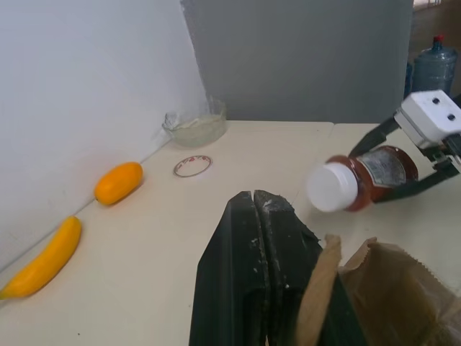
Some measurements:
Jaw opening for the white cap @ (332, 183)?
5.1 cm.
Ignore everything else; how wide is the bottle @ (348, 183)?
5.3 cm.
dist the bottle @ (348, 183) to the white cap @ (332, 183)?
1.5 cm.
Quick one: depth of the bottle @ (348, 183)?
28.5 cm.
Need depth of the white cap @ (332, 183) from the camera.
28.9 cm.
